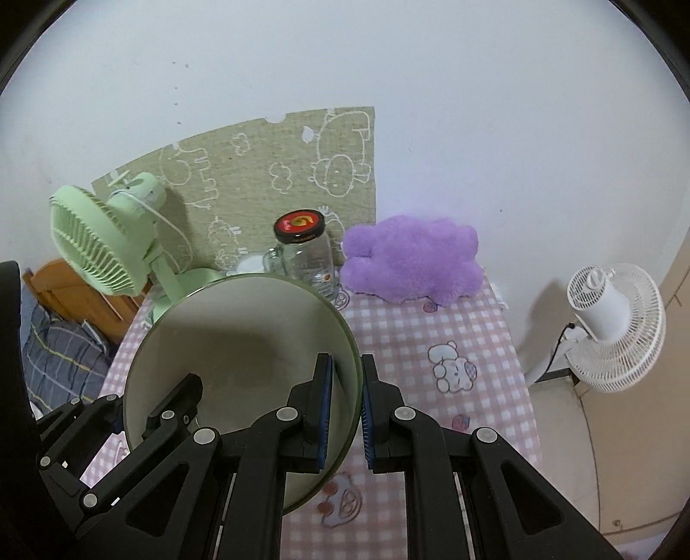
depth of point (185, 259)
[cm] 50.0 cm
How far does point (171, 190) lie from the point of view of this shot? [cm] 38.5 cm
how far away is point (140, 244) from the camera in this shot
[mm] 304 mm
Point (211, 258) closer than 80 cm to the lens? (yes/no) yes
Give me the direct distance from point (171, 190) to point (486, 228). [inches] 22.9 in
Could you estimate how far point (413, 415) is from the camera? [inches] 3.0 in
